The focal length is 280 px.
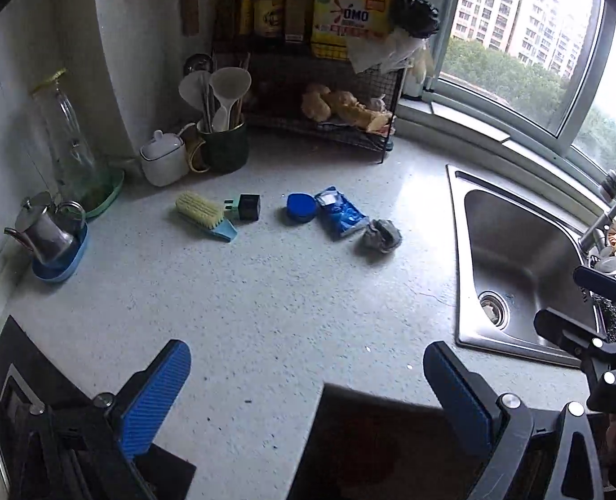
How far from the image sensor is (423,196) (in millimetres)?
427

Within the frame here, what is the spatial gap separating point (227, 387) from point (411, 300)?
225 mm

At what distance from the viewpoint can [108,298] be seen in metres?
0.273

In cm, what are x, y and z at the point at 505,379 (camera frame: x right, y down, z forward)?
(23.8, 15.3, 23.9)

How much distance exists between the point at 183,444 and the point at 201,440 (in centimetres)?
1.9

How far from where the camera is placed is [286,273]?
318 millimetres

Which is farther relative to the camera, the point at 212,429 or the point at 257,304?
the point at 257,304

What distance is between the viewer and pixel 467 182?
479 mm

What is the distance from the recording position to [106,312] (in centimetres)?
26.2

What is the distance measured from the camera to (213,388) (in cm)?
22.9

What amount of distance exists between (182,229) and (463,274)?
388mm

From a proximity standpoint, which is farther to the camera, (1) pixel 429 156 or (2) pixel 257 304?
(1) pixel 429 156

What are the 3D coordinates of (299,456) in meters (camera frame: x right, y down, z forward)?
(-0.007, 0.185, 0.196)

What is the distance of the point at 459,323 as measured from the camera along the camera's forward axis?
0.284 meters

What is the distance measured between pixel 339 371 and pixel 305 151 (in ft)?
1.242

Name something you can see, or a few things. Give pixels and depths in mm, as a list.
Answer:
- round blue lid (301,207): 359 mm
- scrub brush (205,214): 336 mm
- blue-and-white wrapper (340,212): 361 mm
- crumpled grey wad (383,234): 335 mm
- speckled countertop (283,310): 288 mm
- small black cube (248,207): 351 mm

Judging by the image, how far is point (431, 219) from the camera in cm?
39.4

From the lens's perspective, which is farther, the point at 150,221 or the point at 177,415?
the point at 150,221
